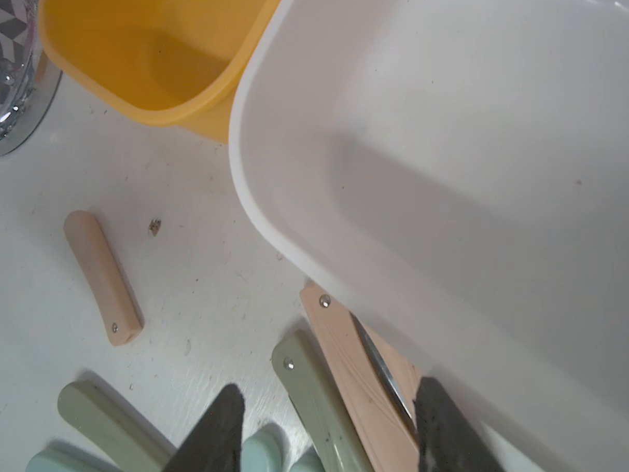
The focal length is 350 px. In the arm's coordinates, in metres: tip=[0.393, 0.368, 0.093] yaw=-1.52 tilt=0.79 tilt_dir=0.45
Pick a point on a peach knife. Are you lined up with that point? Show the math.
Peach knife: at (355, 348)
Going straight down, the gripper lands at: (360, 358)
Error right in the picture ≈ -0.003 m
Error up in the picture ≈ 0.003 m
Picture right, in the arm's axes = (cos(yaw), sin(yaw)) = (cos(-1.52), sin(-1.52)) = (0.051, -0.999)
Picture up, in the arm's axes = (-sin(yaw), cos(yaw)) = (0.999, 0.051)
Move = error right × picture right + error up × picture up = -0.003 × (0.051, -0.999) + 0.003 × (0.999, 0.051) = (0.003, 0.003) m
New position = tip + move = (0.393, 0.368) + (0.003, 0.003) = (0.396, 0.371) m
Distance to move = √(0.003² + 0.003²) = 0.004 m
Lined up (within 0.02 m)? 0.004 < 0.02, so yes
